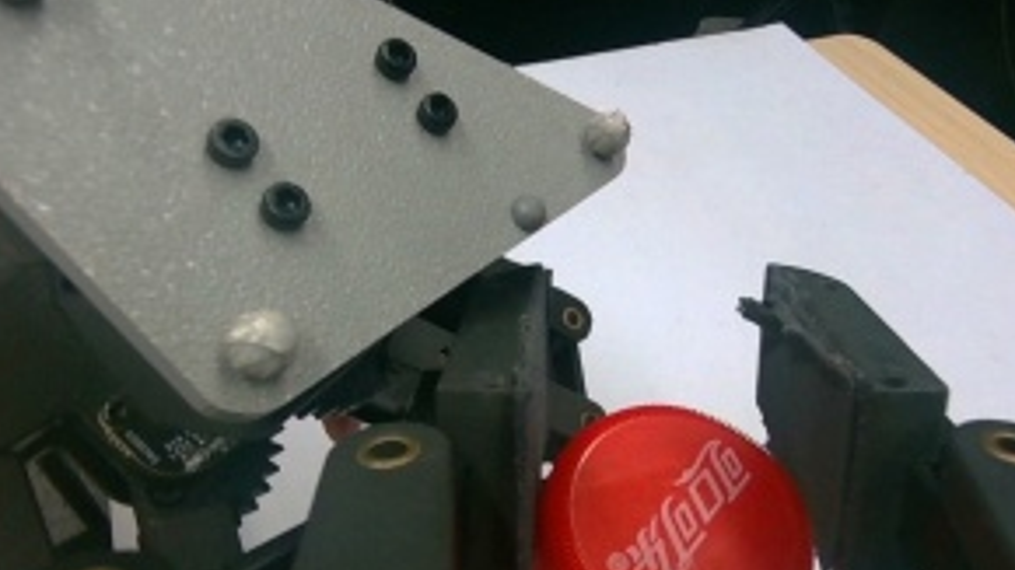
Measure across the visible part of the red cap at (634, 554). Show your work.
Real size ≈ 3.4 cm
Edges: (537, 554), (810, 554)
Apparent size = 810 - 537 = 273 px
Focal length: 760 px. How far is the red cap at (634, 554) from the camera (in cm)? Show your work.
Depth = focal length × real size / apparent size = 760 × 3.4 / 273 = 9.5 cm
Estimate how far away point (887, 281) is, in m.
0.399
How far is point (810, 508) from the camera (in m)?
0.098
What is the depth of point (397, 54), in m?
0.070
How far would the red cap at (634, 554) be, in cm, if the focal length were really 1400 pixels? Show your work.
Depth = focal length × real size / apparent size = 1400 × 3.4 / 273 = 17.4 cm
